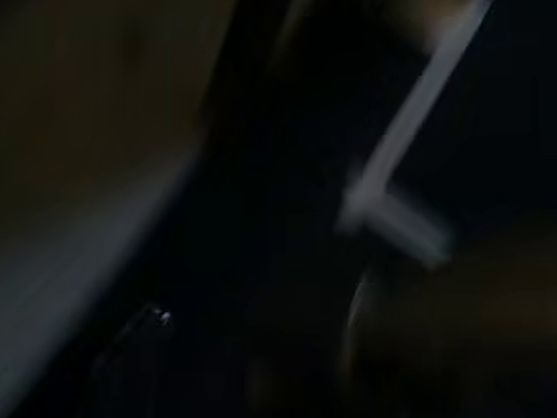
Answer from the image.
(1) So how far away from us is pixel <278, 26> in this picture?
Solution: About 73.9 cm
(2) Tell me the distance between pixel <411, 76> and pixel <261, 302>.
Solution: About 37.7 cm
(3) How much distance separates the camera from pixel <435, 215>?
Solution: About 90.6 cm
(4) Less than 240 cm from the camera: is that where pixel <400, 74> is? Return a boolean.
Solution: True
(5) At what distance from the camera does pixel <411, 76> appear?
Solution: About 101.5 cm
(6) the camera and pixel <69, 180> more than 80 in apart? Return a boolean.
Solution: False
